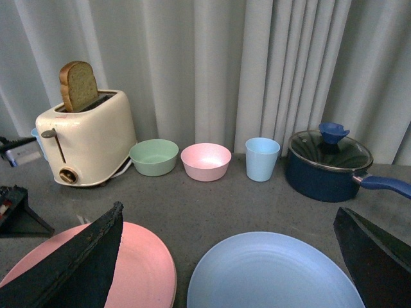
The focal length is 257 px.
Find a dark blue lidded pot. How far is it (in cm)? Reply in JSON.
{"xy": [328, 163], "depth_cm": 48.4}
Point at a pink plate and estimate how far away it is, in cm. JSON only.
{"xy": [138, 266], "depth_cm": 37.6}
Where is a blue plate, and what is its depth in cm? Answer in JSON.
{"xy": [276, 273], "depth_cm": 37.9}
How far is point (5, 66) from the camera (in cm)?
65.1
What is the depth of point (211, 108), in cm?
62.2
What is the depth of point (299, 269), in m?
0.38
